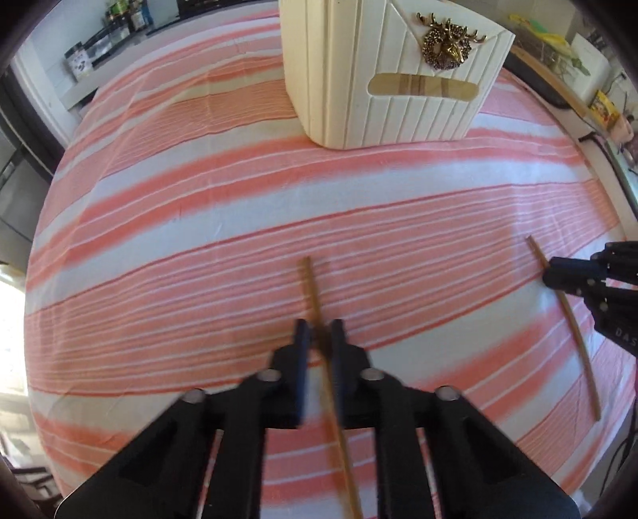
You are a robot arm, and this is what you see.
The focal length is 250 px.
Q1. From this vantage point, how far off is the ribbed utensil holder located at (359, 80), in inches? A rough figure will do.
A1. 4 in

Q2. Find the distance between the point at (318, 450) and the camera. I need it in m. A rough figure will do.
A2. 0.10 m

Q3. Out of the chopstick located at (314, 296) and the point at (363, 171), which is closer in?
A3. the chopstick located at (314, 296)

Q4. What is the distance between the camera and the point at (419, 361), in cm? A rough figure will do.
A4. 12 cm

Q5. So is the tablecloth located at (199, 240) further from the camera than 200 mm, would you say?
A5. no

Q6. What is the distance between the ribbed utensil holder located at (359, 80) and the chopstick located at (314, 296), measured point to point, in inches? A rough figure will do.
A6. 5 in

